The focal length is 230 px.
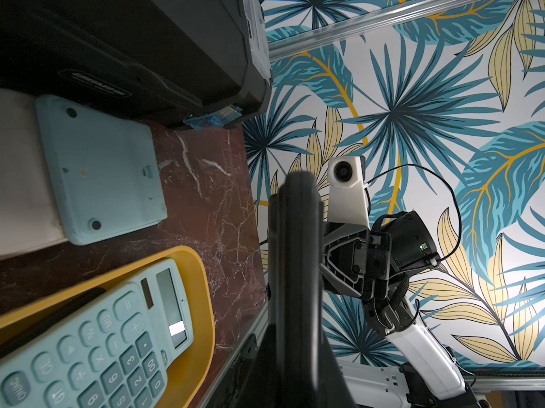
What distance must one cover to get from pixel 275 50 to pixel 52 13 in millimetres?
706

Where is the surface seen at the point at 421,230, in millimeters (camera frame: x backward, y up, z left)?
(-265, -30, -184)

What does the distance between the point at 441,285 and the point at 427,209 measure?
0.707ft

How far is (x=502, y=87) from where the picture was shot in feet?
1.88

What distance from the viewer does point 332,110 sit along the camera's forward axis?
71.4 cm

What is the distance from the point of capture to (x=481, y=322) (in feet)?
2.00

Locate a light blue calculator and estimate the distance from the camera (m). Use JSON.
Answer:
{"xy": [102, 169], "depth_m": 0.233}

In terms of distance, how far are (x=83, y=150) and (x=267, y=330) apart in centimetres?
22.9

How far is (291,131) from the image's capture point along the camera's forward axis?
2.474ft

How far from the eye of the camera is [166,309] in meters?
0.30

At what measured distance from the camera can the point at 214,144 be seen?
1.789 ft

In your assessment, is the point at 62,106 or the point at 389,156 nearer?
the point at 62,106

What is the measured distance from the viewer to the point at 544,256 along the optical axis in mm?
556

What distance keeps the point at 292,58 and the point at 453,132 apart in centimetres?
53.9

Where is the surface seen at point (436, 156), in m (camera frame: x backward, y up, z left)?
(-0.627, 0.130, -0.483)

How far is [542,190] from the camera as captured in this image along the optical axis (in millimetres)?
551

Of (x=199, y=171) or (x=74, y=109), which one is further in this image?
(x=199, y=171)

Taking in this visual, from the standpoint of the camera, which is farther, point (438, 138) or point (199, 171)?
point (438, 138)
